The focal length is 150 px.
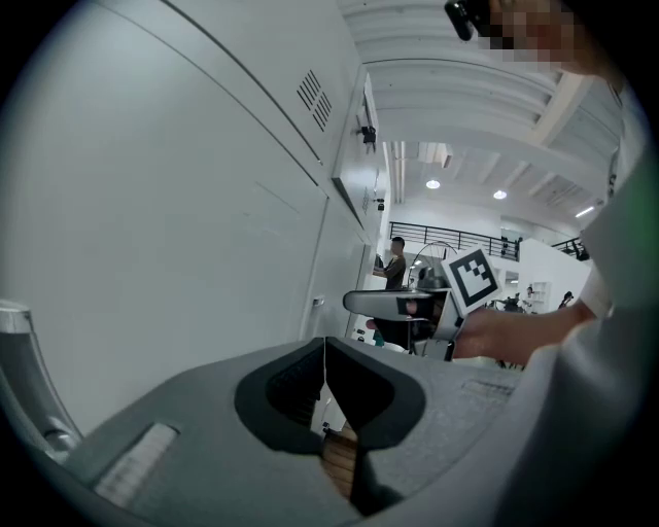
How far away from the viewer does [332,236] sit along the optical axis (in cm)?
25.0

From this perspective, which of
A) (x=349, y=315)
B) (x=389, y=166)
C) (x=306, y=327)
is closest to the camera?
(x=306, y=327)

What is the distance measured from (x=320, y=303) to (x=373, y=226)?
0.416m

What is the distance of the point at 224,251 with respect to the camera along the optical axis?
0.317ft

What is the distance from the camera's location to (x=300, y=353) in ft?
0.264

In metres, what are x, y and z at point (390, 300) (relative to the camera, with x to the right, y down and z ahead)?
(0.075, 0.047, 0.173)

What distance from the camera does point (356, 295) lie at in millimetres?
193

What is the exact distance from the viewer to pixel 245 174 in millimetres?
98

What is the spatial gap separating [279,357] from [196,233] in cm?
8.7

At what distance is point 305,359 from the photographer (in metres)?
0.079

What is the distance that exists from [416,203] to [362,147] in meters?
6.247

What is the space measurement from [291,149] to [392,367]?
19.0 cm

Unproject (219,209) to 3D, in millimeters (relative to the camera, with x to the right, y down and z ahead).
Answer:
(-70, -33, 88)

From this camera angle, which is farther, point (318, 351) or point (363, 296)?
point (363, 296)

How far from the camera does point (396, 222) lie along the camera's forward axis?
18.623ft

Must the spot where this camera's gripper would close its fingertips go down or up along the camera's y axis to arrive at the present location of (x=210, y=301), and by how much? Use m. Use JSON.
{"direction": "up", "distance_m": 0.025}

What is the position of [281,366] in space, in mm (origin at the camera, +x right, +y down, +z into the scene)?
(-22, 52, 66)

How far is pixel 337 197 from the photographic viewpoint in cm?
24.7

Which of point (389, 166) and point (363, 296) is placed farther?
point (389, 166)

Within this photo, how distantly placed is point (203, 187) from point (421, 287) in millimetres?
250

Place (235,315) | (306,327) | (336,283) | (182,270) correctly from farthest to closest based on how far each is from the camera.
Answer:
(336,283) > (306,327) > (235,315) > (182,270)

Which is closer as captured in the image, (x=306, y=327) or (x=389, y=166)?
(x=306, y=327)

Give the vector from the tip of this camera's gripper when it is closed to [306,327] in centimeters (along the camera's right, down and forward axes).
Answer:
(-3.9, 4.8, 11.1)

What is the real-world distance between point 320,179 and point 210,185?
0.145 m

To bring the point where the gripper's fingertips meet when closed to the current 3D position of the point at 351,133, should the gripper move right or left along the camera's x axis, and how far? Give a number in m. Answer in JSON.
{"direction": "right", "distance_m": 0.037}

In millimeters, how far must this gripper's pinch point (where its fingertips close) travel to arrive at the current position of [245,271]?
85

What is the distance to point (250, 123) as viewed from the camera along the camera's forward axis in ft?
0.287
